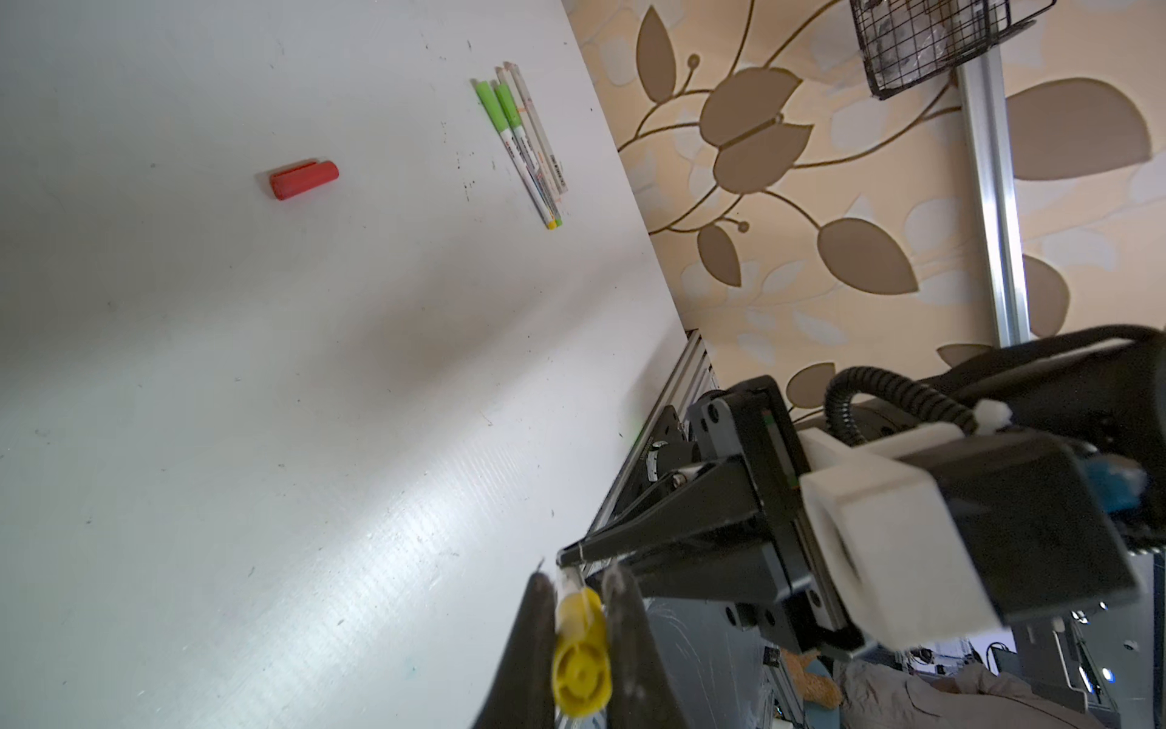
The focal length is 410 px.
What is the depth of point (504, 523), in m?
0.334
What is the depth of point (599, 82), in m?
0.648
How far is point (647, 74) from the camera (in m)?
0.613
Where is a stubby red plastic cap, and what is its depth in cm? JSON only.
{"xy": [310, 175], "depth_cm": 25.1}
